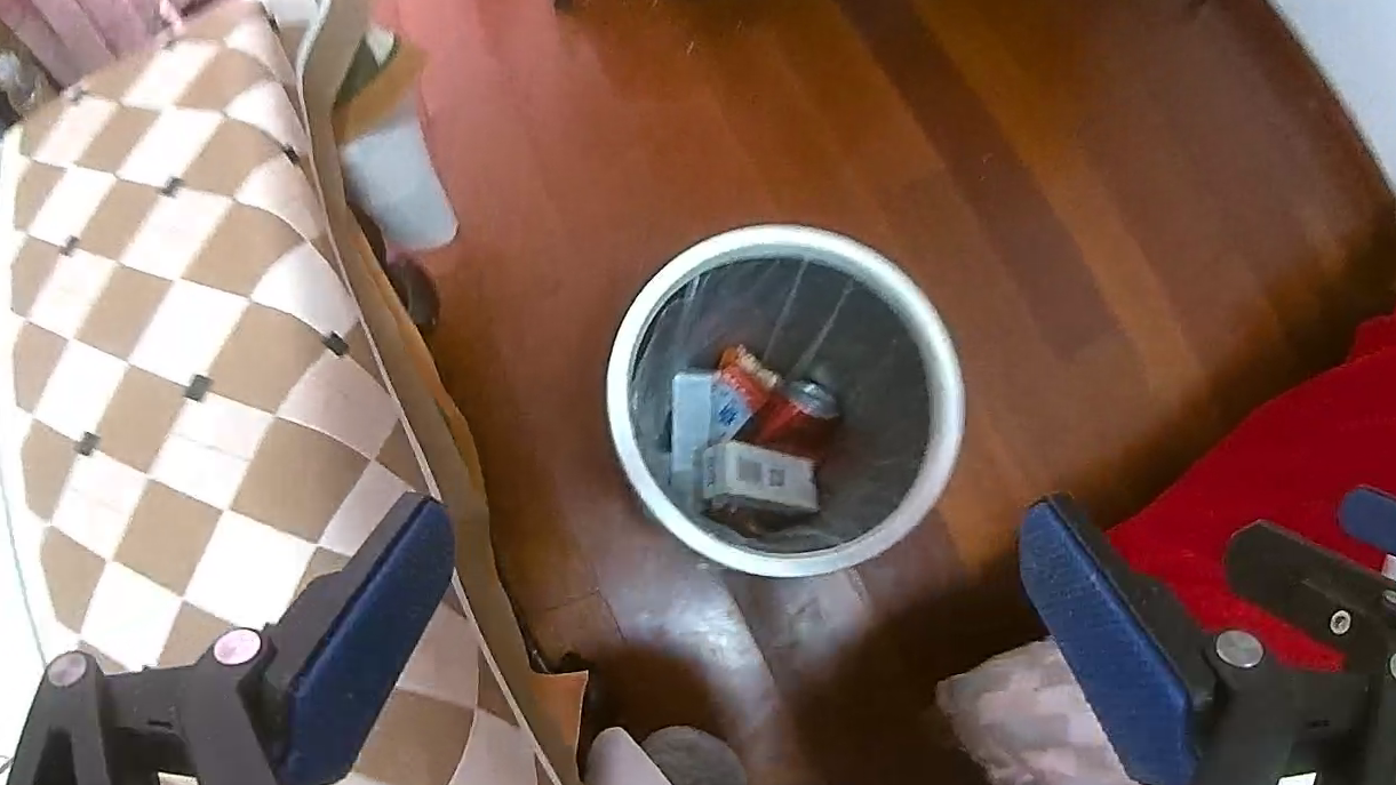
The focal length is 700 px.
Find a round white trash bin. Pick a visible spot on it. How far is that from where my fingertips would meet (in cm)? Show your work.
Where the fingertips would meet: pixel (731, 479), depth: about 13.1 cm
Round white trash bin: pixel (643, 481), depth: about 42.9 cm
Forward = object depth - fingertip depth = 42.9 - 13.1 = 29.8 cm
Right of the fingertips: about -5.6 cm
Down from the fingertips: about 8.1 cm
Straight-line distance = sqrt(forward^2 + right^2 + down^2) = sqrt(29.8^2 + (-5.6)^2 + 8.1^2) = 31.4 cm
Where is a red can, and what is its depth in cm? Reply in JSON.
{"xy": [794, 413], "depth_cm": 62.2}
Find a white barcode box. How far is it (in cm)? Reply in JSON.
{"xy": [763, 478], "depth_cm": 57.4}
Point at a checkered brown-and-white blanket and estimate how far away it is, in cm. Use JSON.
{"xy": [157, 344], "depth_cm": 25.5}
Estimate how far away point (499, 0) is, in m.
0.882
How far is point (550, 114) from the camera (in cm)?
82.5
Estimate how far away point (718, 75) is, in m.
0.882
